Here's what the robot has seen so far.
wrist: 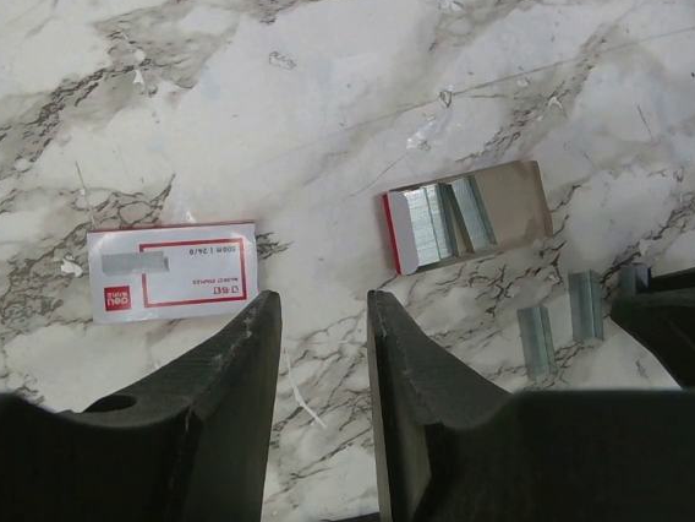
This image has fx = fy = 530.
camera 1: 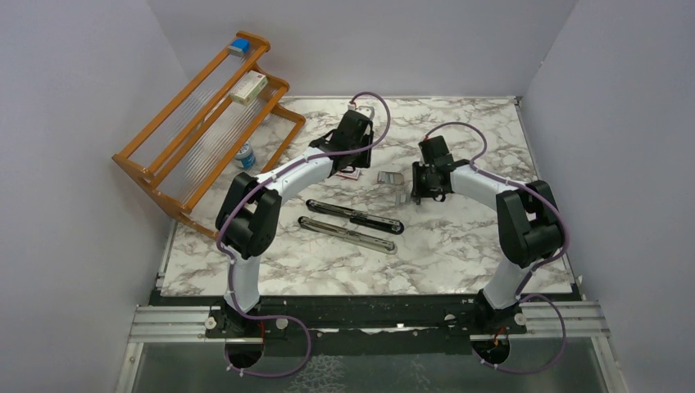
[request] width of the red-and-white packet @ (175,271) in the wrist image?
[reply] It measures about 3.9 cm.
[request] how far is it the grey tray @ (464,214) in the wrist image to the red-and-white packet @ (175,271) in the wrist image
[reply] About 13.2 cm apart.
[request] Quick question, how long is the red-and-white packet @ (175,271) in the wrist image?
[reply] Roughly 6.9 cm at its longest.
